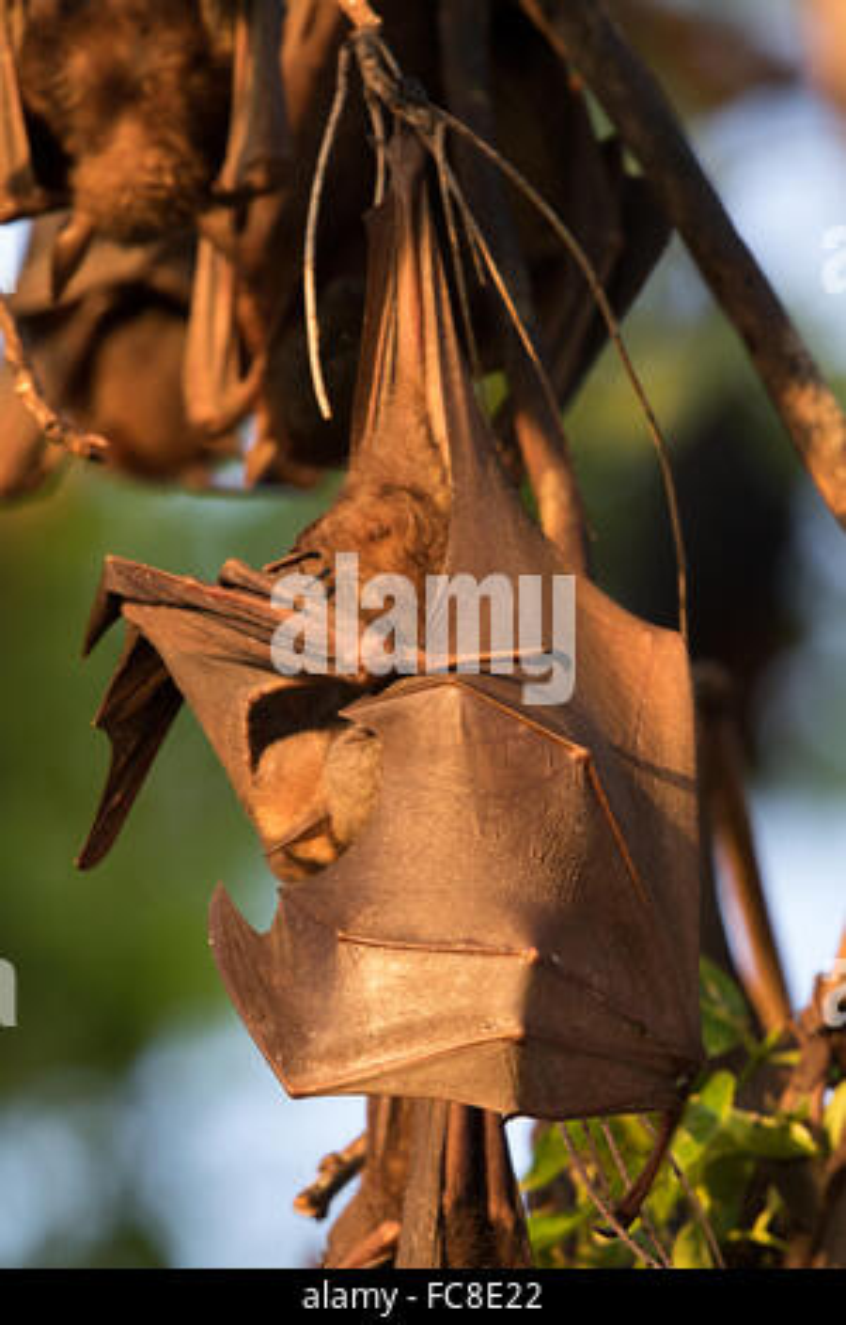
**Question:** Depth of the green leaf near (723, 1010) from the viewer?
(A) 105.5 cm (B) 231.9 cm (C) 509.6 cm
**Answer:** (A) 105.5 cm

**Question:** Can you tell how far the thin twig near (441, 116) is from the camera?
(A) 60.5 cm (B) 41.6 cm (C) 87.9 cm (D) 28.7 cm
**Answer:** (C) 87.9 cm

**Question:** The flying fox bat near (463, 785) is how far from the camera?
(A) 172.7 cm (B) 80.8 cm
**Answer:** (B) 80.8 cm

